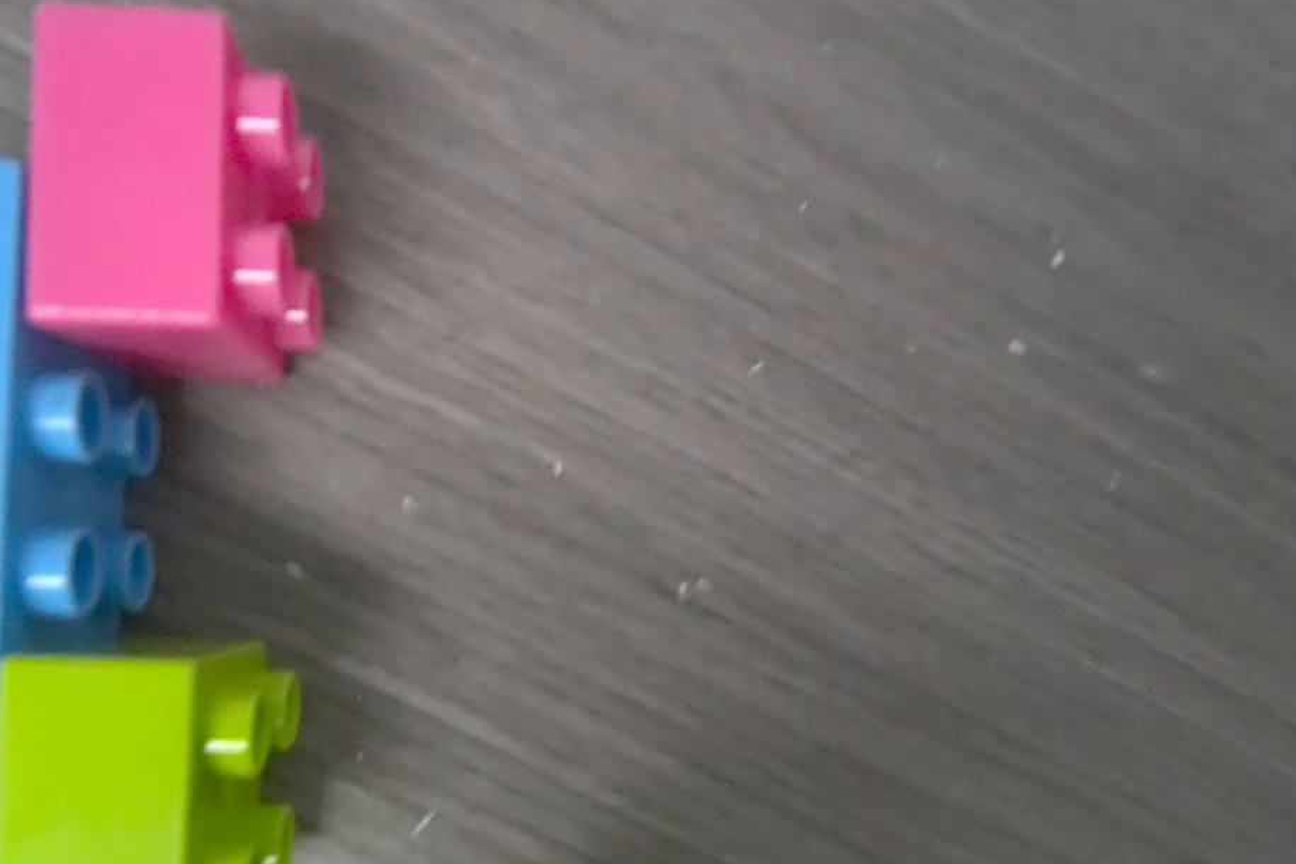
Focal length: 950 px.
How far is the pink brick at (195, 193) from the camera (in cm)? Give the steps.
True size: about 3.3 cm
Opposite edges: (28, 189), (321, 197)
Size in pixels = sqrt((321 - 28)^2 + (197 - 189)^2) = 293 px
Depth = focal length * true size / size in pixels = 950 * 3.3 / 293 = 10.7 cm
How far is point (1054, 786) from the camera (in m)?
0.135
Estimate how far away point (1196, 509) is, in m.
0.138
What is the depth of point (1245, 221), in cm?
14.0
